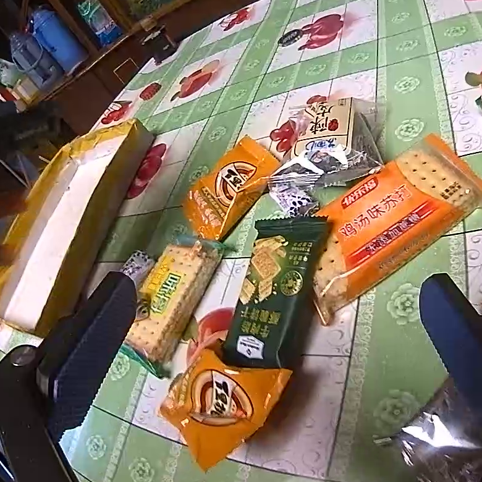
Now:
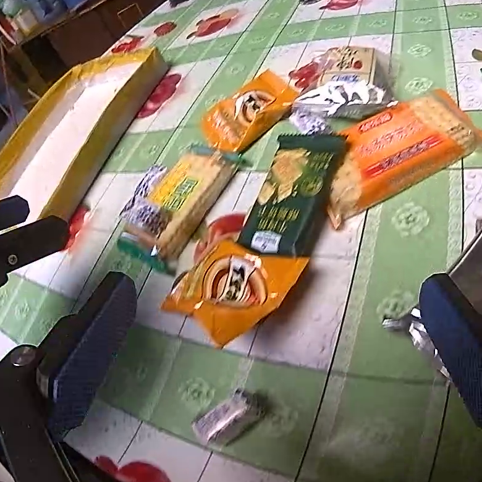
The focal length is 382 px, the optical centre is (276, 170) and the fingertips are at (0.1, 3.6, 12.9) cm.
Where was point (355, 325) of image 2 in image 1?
[351, 431]
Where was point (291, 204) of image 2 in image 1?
[272, 305]
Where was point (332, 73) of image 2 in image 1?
[306, 140]
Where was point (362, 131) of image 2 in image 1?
[345, 206]
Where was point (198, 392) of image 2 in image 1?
out of view
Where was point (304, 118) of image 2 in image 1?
[284, 194]
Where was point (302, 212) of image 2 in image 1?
[283, 315]
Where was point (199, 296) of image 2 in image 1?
[189, 408]
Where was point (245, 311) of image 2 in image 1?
[233, 426]
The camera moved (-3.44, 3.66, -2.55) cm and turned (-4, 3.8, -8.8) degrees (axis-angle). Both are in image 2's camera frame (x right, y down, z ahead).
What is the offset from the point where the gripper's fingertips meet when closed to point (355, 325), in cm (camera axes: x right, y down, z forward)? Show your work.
Same point in image 1: (351, 431)
Lens distortion: too large to triangulate
Depth ~ 18.4 cm
Right of the camera ~ 4.1 cm
Down from the camera ~ 8.0 cm
From the fingertips = (right, down, depth) - fingertips = (4.1, 8.0, 18.4) - (0.1, 3.6, 12.9) = (4.0, 4.4, 5.5) cm
Between the fingers? no
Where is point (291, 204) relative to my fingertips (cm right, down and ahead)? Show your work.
Same point in image 1: (272, 305)
Lens distortion: too large to triangulate
Depth ~ 22.7 cm
Right of the camera = (x - centre x) * depth / focal length = (291 - 276) * 22.7 / 382 = 0.9 cm
Down from the camera = (y - centre y) * depth / focal length = (204 - 170) * 22.7 / 382 = 2.0 cm
From the fingertips = (right, down, depth) - fingertips = (0.9, 2.0, 22.7) - (0.1, 3.6, 12.9) = (0.8, -1.6, 9.8) cm
Between the fingers? no
